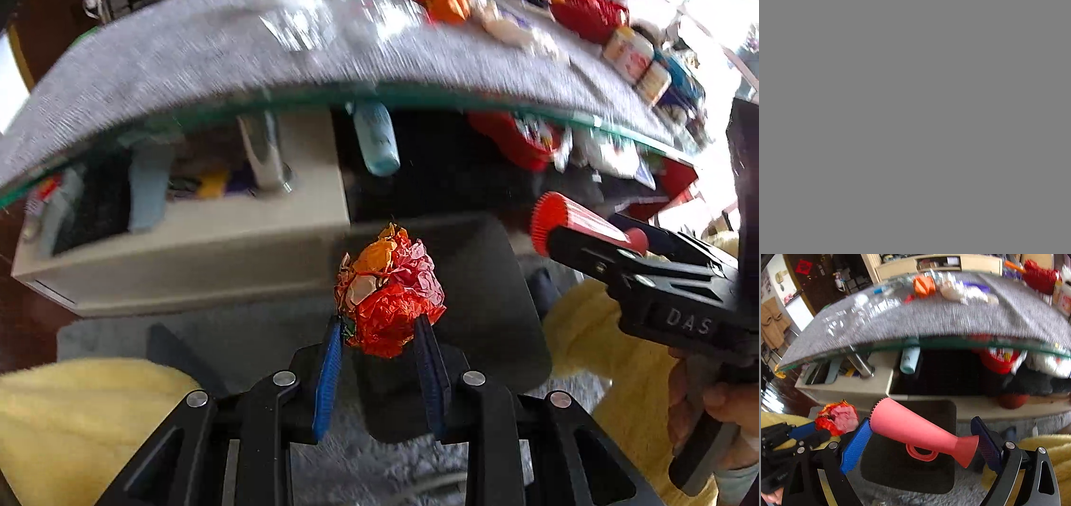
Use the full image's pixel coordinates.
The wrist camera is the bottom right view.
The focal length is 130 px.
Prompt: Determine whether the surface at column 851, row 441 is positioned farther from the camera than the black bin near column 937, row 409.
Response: No.

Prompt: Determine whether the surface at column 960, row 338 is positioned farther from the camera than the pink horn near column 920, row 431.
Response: Yes.

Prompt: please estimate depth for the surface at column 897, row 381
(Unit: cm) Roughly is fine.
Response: It's roughly 33 cm from the lens.

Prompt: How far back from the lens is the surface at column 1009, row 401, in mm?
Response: Its depth is about 289 mm.

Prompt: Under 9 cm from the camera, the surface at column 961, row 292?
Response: No.

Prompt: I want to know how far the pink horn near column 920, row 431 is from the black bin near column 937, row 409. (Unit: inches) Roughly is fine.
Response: Approximately 6 in.

